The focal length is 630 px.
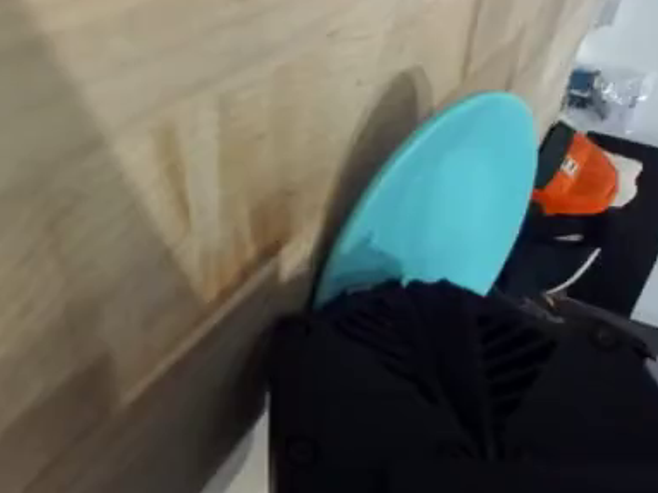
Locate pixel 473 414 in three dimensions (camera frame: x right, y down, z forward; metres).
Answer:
(0.032, 0.038, 0.146)

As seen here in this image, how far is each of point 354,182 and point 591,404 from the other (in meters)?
0.080

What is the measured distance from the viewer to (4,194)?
6.6 centimetres

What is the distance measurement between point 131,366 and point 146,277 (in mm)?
16

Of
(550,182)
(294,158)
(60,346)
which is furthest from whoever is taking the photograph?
(550,182)

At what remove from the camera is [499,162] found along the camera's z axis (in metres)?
0.211

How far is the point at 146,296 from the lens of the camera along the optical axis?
100mm

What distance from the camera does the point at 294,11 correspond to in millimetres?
117

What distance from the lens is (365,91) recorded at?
168mm

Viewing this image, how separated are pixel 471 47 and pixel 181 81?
214 millimetres

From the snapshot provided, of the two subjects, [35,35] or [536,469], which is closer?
[35,35]

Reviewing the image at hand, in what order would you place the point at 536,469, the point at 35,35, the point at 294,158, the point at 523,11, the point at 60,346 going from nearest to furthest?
the point at 35,35 < the point at 60,346 < the point at 536,469 < the point at 294,158 < the point at 523,11

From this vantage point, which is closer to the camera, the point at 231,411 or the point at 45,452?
the point at 45,452

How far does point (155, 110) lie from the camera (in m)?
0.087

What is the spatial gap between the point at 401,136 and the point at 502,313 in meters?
0.059

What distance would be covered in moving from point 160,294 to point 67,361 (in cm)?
2.2

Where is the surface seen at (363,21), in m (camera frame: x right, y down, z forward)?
(0.008, -0.053, 0.150)

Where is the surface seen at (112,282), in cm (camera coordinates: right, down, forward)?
(-3.2, 0.5, 9.0)

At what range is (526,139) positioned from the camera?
8.41 inches

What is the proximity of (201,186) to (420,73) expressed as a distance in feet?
0.423

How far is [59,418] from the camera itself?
3.49 inches

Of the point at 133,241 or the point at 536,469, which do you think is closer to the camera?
the point at 133,241

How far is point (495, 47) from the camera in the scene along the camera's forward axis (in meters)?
0.334
